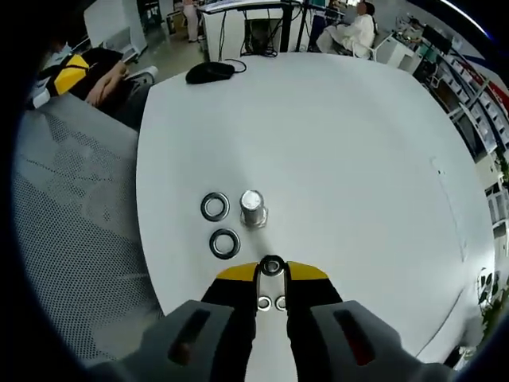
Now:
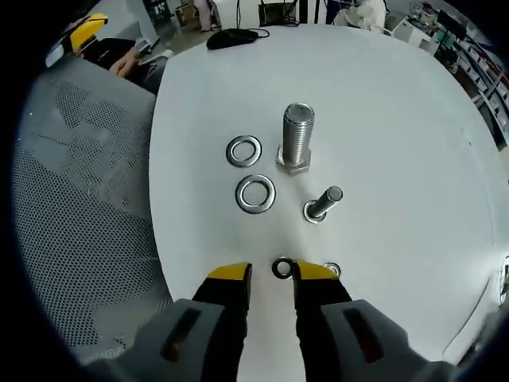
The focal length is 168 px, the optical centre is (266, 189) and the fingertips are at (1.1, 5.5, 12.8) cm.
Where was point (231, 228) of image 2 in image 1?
[207, 267]
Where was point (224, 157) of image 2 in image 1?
[199, 211]
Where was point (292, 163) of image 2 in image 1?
[252, 222]
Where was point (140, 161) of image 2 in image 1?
[125, 192]
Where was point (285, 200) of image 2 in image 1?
[247, 250]
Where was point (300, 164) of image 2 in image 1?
[258, 223]
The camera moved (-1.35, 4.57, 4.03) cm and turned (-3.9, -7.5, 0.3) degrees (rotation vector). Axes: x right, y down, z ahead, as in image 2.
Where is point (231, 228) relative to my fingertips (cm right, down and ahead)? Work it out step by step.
Match in image 1: (207, 267)
Lens distortion: too large to triangulate
Depth ≈ 14.2 cm
Right of the camera ≈ -3.1 cm
Down from the camera ≈ 3.4 cm
From the fingertips = (right, down, depth) - fingertips = (-3.1, 3.4, 14.2) - (1.1, 5.5, 12.8) = (-4.2, -2.1, 1.4) cm
Between the fingers? no
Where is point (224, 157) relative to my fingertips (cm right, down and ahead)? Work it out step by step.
Match in image 1: (199, 211)
Lens distortion: small
With the camera's turn undone = (199, 211) rotated by (3.9, 7.5, -0.3) degrees = (224, 199)
Disparity in y = 199 - 157 = 42 px
Pixels from centre = 199 - 189 = 10 px
Depth = (focal length * move down - pixels from centre * move ahead) / disparity = (168 * 4.57 - 10 * 4.03) / 42 = (767.76 - 40.3) / 42 = 727.46 / 42 = 17.3 cm
Right of the camera ≈ -4.5 cm
Down from the camera ≈ -3.4 cm
From the fingertips = (right, down, depth) - fingertips = (-4.5, -3.4, 17.3) - (1.1, 5.5, 12.8) = (-5.6, -8.9, 4.5) cm
Between the fingers? no
